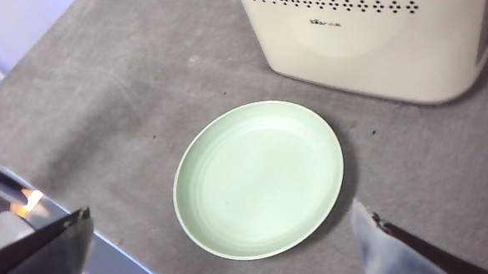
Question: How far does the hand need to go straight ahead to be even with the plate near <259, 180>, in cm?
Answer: Approximately 27.9 centimeters

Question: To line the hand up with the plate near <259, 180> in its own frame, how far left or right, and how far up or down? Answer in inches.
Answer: Right 1.5 inches, down 5.0 inches

